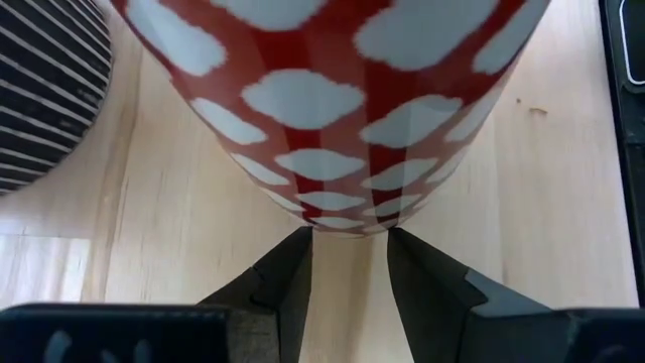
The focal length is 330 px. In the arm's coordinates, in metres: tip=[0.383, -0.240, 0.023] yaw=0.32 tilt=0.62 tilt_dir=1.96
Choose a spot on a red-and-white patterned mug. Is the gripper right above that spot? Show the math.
Red-and-white patterned mug: at (341, 89)
Where the gripper would land: (355, 241)
Gap right in the image ≈ -0.004 m
Gap up in the image ≈ 0.014 m
Image right, in the arm's axes = (cos(yaw), sin(yaw)) = (cos(0.32), sin(0.32)) = (0.949, 0.315)
Image up, in the arm's axes = (-sin(yaw), cos(yaw)) = (-0.315, 0.949)
Move = gap right * image right + gap up * image up = -0.004 * (0.949, 0.315) + 0.014 * (-0.315, 0.949) = (-0.008, 0.012) m
Goal = tip + move = (0.383, -0.240) + (-0.008, 0.012) = (0.375, -0.228) m
Distance to move = sqrt((-0.008)^2 + 0.012^2) = 0.014 m
Lined up (within 0.02 m)? 0.014 < 0.02, so yes
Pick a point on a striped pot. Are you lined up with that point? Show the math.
Striped pot: at (54, 39)
Where the gripper would land: (355, 241)
Gap right in the image ≈ -0.109 m
Gap up in the image ≈ 0.073 m
Image right, in the arm's axes = (cos(yaw), sin(yaw)) = (cos(0.32), sin(0.32)) = (0.949, 0.315)
Image up, in the arm's axes = (-sin(yaw), cos(yaw)) = (-0.315, 0.949)
Move = gap right * image right + gap up * image up = -0.109 * (0.949, 0.315) + 0.073 * (-0.315, 0.949) = (-0.126, 0.035) m
Goal = tip + move = (0.383, -0.240) + (-0.126, 0.035) = (0.257, -0.205) m
Distance to move = sqrt((-0.126)^2 + 0.035^2) = 0.131 m
Lined up (within 0.02 m)? 0.131 >= 0.02, so no
